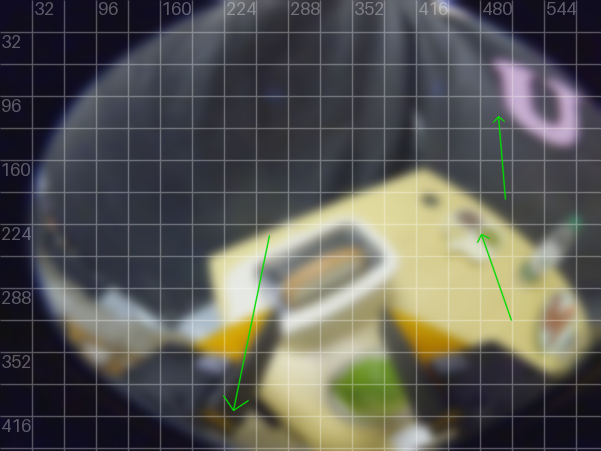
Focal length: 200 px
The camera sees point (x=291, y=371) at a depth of 260 millimeters.
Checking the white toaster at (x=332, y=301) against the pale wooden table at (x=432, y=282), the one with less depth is the white toaster.
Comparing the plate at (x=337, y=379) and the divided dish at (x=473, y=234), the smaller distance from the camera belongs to the plate.
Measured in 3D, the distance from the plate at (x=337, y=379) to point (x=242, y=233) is 680 millimeters.
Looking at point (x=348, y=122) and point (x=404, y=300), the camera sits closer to point (x=404, y=300).
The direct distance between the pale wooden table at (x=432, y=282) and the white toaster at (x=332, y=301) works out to 263 millimeters.
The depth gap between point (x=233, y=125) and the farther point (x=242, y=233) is 272 millimeters.
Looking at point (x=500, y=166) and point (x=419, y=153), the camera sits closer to point (x=500, y=166).
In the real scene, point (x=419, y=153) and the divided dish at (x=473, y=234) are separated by 473 millimeters, point to point.
